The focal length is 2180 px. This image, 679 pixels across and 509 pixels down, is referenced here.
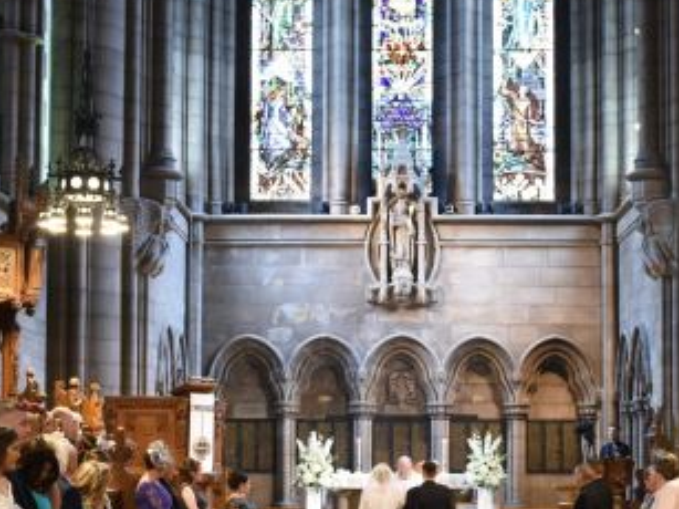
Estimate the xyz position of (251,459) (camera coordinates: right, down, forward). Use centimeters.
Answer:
(-151, 350, 3747)

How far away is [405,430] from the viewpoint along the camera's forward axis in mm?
37502

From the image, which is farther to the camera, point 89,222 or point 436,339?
point 436,339

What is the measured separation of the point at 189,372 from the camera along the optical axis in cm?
3662

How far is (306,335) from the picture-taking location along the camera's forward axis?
123 ft

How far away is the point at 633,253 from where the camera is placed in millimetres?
35140

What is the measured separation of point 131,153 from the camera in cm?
3315

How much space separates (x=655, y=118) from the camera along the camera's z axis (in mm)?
34420

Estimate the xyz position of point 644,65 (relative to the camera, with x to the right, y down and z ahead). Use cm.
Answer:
(482, -298, 3433)

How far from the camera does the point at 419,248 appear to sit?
123ft

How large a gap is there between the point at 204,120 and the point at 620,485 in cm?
1568

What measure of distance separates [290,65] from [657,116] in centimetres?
764

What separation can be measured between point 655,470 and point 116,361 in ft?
48.2

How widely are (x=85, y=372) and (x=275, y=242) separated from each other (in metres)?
7.43

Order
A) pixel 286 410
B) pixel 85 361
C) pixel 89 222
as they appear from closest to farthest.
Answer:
pixel 89 222 → pixel 85 361 → pixel 286 410

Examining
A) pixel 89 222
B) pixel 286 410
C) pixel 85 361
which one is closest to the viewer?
pixel 89 222

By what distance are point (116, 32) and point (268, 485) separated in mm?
8811

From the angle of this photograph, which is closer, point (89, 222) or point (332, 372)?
point (89, 222)

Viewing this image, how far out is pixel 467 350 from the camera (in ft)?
123

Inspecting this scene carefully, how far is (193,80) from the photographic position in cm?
3713

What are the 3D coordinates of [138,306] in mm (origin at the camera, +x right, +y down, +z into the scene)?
(-2974, 767, 32306)

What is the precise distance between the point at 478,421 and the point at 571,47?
6853 mm

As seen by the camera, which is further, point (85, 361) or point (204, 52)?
point (204, 52)
